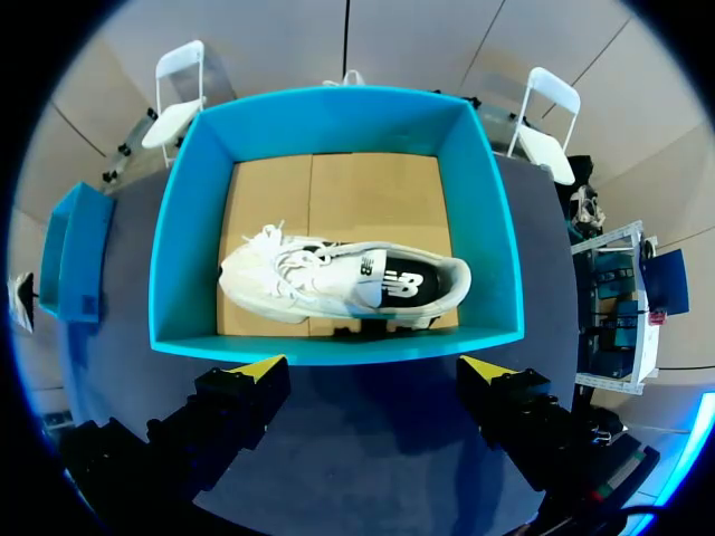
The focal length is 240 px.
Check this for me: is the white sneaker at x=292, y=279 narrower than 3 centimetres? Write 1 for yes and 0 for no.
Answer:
0
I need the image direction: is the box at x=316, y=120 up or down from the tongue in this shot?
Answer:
up
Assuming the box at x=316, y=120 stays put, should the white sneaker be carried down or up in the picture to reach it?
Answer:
up
